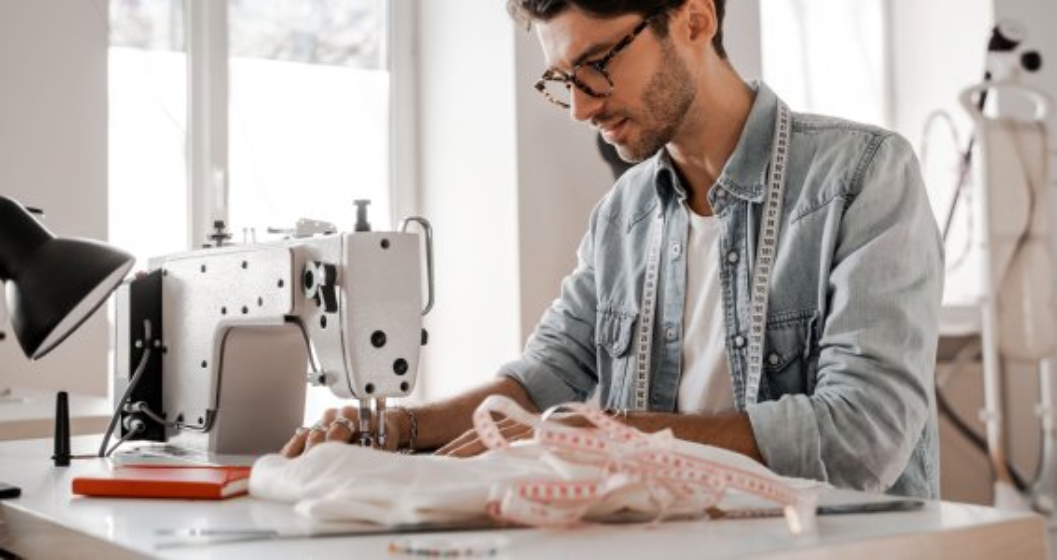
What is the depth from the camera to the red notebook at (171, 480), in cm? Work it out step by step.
Opposite edges: (71, 480), (248, 483)
Real size parallel to the image plane ≈ 18.2 cm
Size in pixels = √((248 - 71)² + (483 - 480)²) = 177 px
Focal length ≈ 1240 px
Depth = focal length · real size / size in pixels = 1240 · 18.2 / 177 = 127.5 cm
